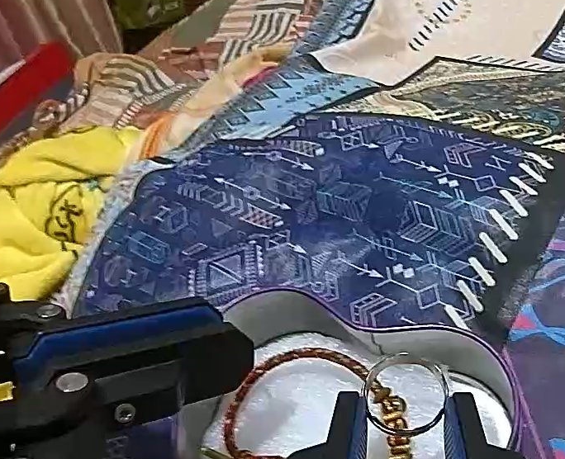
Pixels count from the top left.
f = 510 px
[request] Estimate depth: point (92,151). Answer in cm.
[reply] approx. 46.9 centimetres
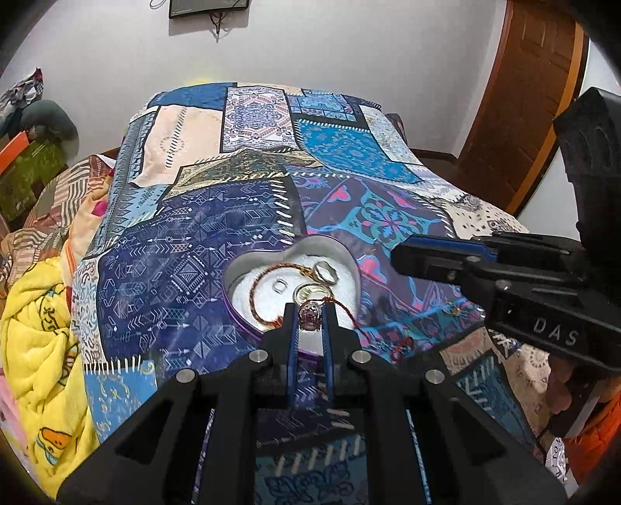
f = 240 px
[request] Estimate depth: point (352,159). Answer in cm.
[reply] approx. 48.7 centimetres
